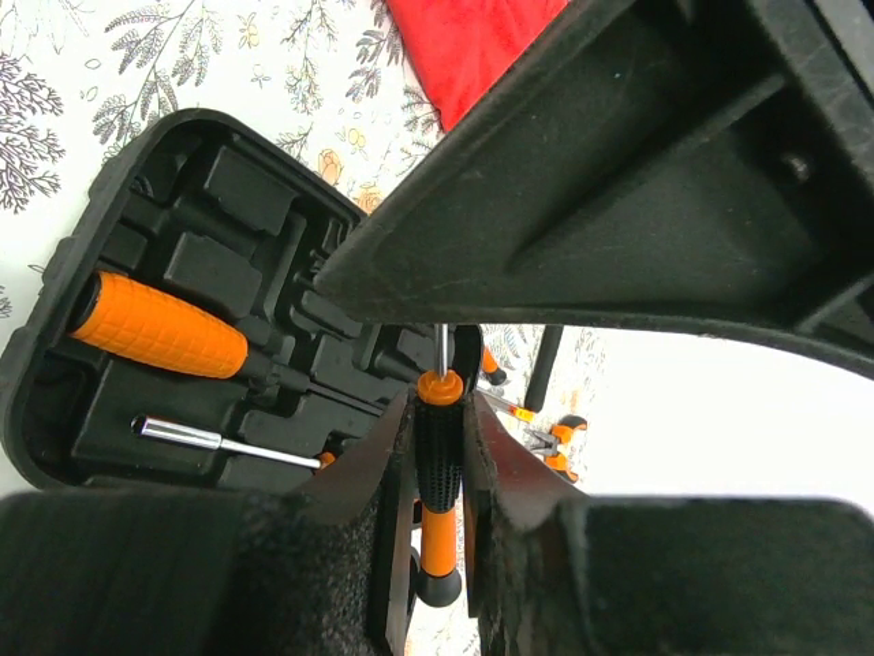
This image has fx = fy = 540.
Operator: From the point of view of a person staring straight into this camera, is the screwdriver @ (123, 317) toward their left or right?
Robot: Right
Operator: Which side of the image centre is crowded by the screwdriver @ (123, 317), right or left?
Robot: Left
